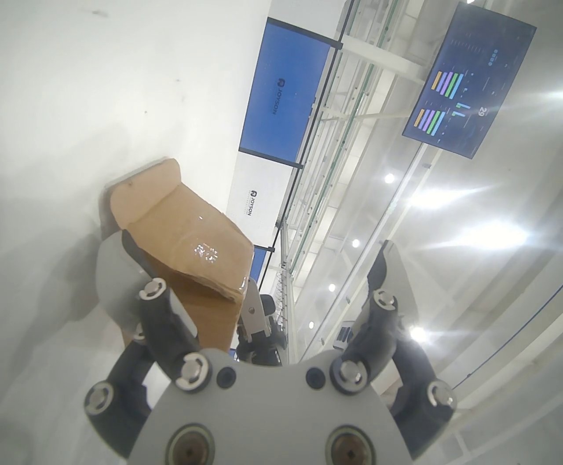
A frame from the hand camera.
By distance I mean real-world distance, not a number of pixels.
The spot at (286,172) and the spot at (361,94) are 2.36 m apart.
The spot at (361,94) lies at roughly 3.86 m from the camera.
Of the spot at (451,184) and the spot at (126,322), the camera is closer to the spot at (126,322).
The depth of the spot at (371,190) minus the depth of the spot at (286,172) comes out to 1.42 m.
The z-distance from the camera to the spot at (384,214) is 4.04 m.
